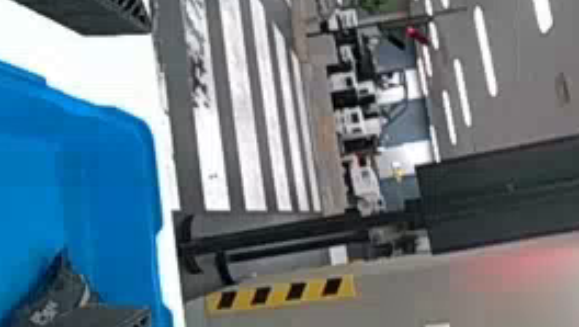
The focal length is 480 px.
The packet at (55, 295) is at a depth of 41.0 cm.
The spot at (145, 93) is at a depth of 70.0 cm.
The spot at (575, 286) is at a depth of 217.3 cm.
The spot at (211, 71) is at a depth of 327.1 cm.
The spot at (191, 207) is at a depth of 264.0 cm.
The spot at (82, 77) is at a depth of 56.2 cm.
